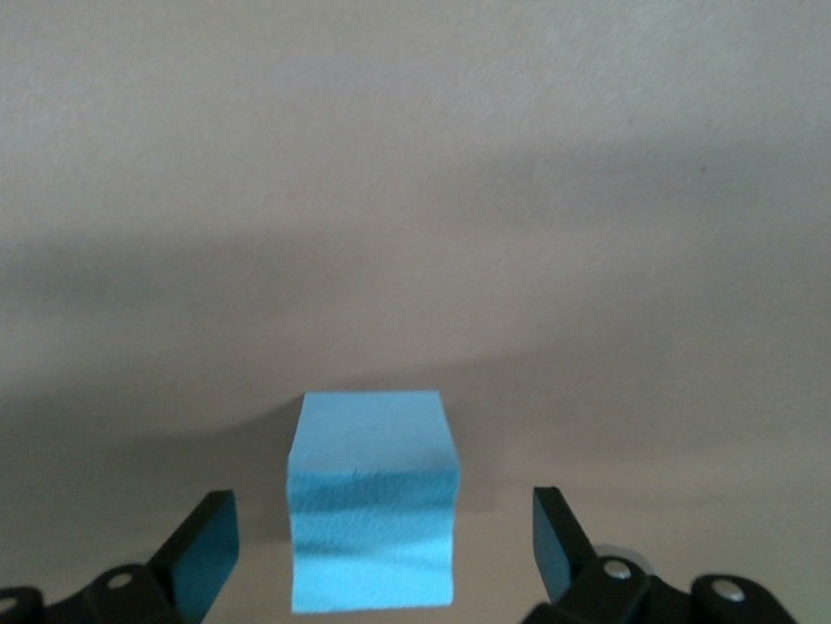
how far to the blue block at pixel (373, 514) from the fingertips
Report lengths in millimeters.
I'd put it at 10 millimeters.
